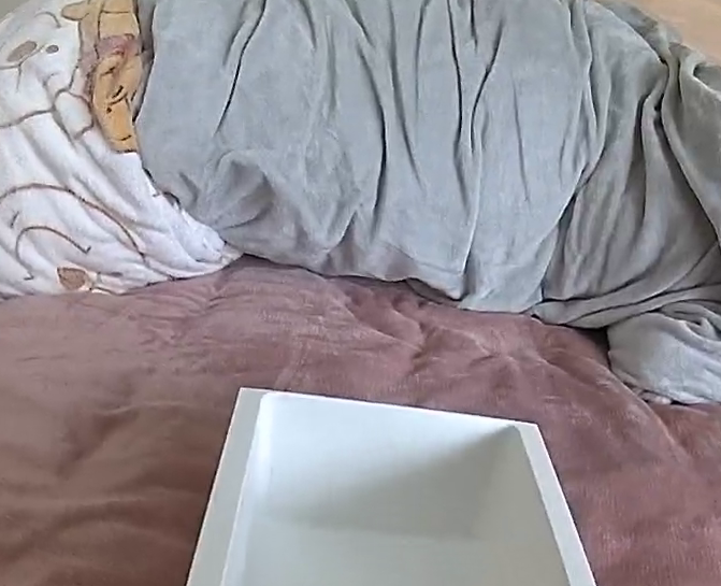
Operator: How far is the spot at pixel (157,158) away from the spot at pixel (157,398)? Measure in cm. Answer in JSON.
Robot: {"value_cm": 26.8}
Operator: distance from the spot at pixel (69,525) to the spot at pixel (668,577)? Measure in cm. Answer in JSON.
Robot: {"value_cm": 39.6}
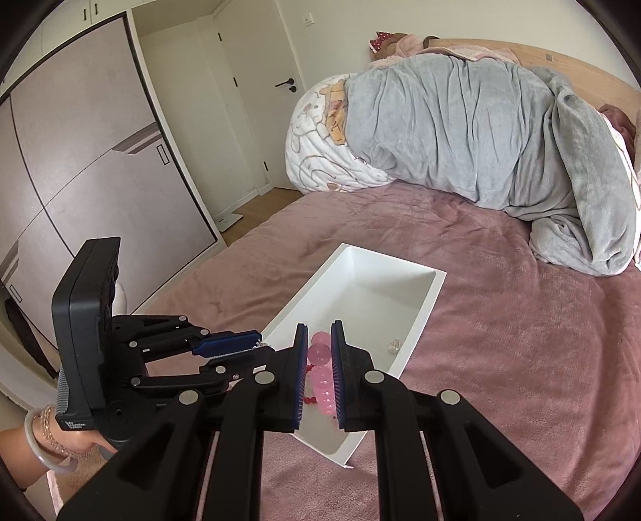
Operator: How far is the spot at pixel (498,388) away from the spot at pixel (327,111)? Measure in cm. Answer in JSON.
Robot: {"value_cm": 76.3}
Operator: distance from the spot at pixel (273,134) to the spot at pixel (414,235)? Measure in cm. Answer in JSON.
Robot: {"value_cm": 186.3}
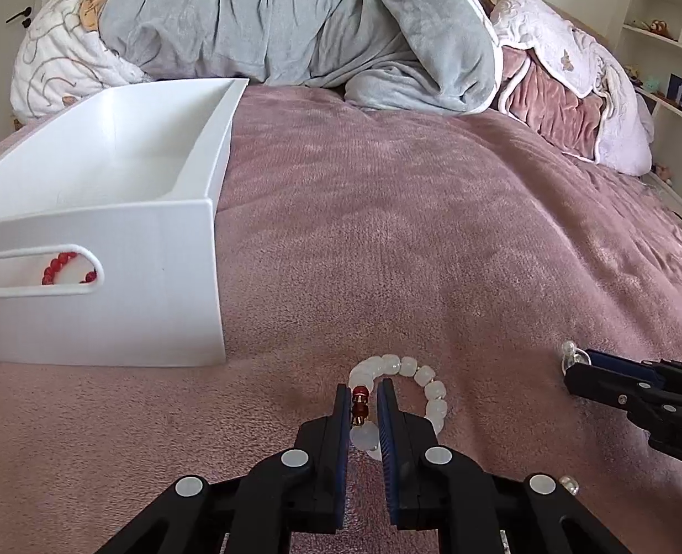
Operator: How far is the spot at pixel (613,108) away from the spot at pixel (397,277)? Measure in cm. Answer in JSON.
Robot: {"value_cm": 103.9}
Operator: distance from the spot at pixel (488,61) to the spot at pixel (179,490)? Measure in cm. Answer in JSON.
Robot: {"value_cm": 68.7}
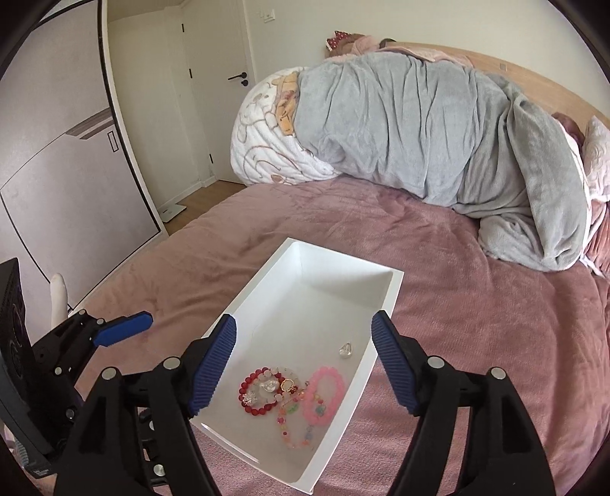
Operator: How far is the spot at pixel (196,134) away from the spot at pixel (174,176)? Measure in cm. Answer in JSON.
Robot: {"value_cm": 47.3}
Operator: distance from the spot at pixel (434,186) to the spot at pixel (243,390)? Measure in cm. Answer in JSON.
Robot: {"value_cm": 61.0}
